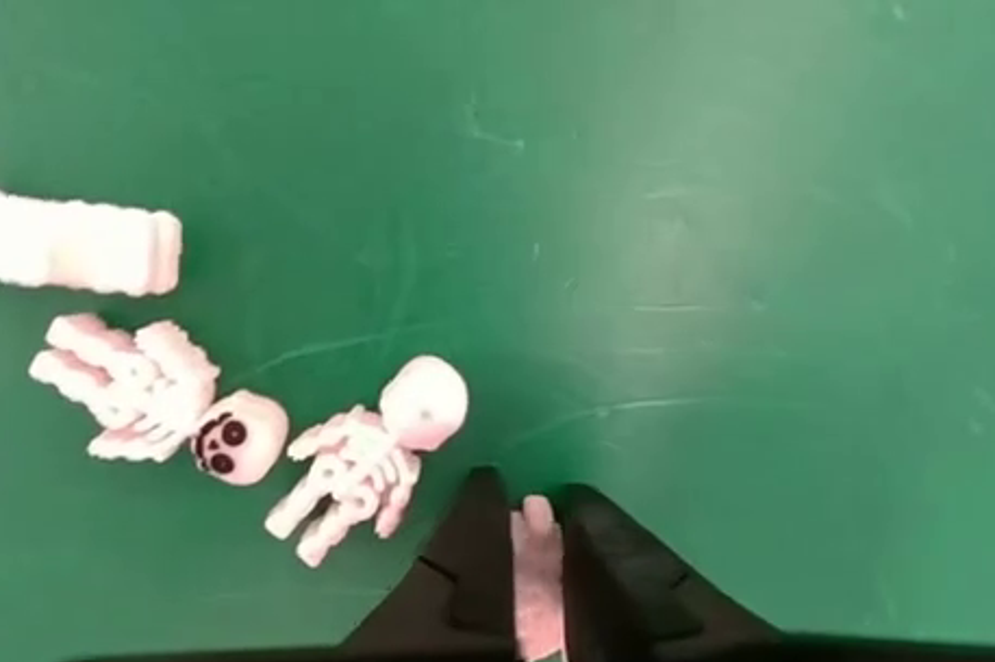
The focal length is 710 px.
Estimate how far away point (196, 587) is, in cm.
11.7
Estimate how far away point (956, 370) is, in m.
0.12
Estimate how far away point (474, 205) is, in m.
0.11
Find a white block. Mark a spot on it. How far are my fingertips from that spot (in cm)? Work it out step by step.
Where the fingertips would meet: at (533, 513), depth ~ 10.9 cm
White block: at (42, 239), depth ~ 9.6 cm
Forward = object depth - fingertip depth = 9.6 - 10.9 = -1.3 cm
Right of the fingertips ~ -6.9 cm
Down from the fingertips ~ -4.0 cm
Total distance = sqrt(forward**2 + right**2 + down**2) = sqrt((-1.3)**2 + (-6.9)**2 + (-4.0)**2) = 8.1 cm
